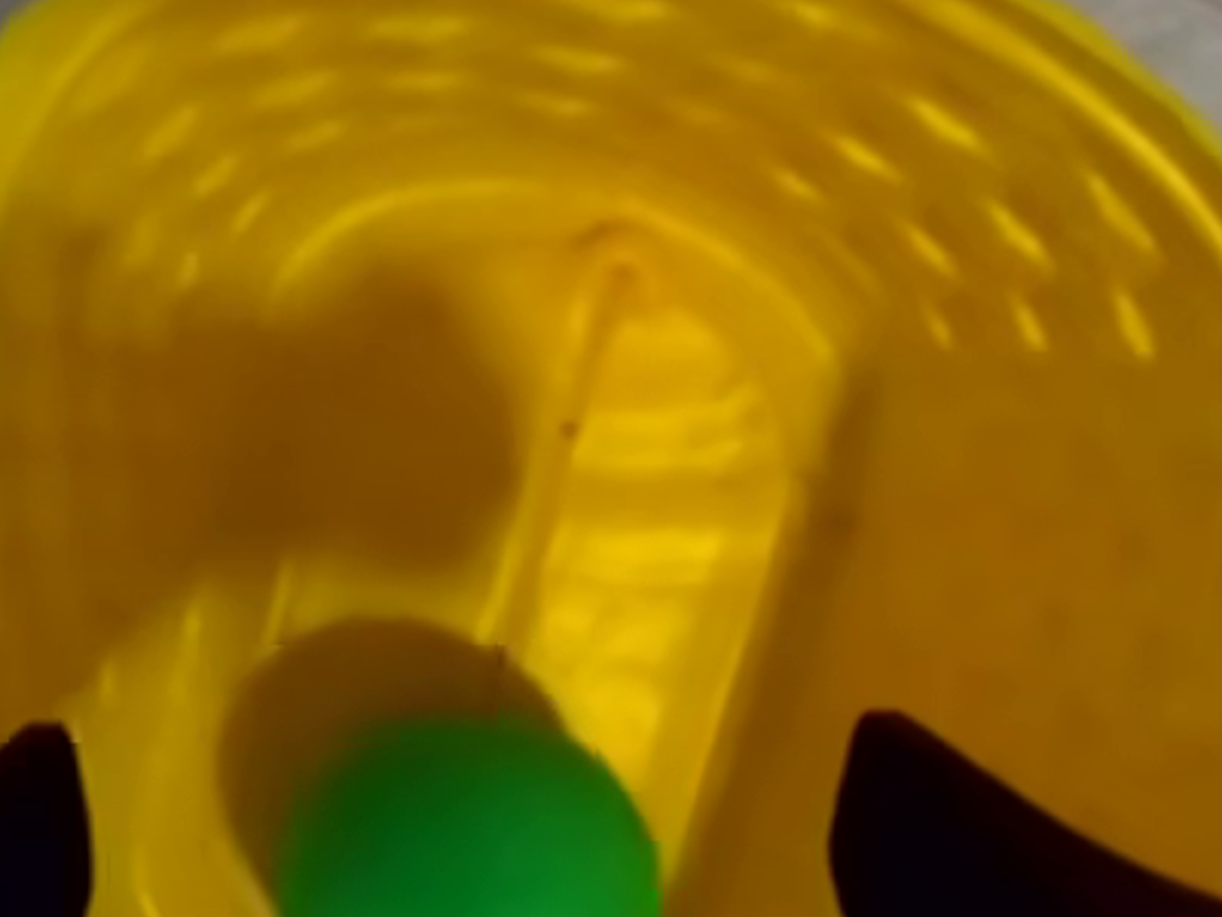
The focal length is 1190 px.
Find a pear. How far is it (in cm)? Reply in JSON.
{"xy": [471, 894], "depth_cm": 17.9}
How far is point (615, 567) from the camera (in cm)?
22.9
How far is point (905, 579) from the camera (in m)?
0.215
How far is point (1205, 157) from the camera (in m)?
0.128
